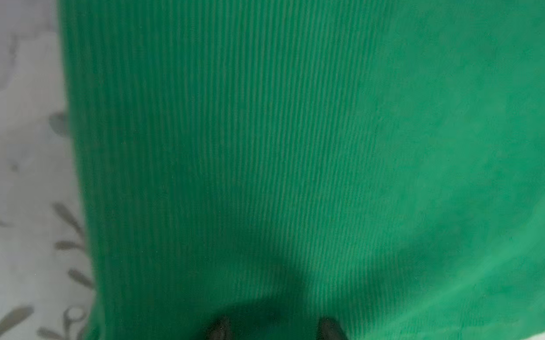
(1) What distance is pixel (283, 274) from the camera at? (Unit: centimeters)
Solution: 9.5 centimeters.
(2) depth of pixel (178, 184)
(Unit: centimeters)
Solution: 7.7 centimeters.
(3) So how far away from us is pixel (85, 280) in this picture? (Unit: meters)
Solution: 0.078 meters.
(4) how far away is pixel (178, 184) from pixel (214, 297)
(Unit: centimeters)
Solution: 3.5 centimeters.
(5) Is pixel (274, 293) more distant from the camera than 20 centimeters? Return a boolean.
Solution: False
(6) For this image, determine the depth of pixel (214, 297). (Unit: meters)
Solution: 0.089 meters.
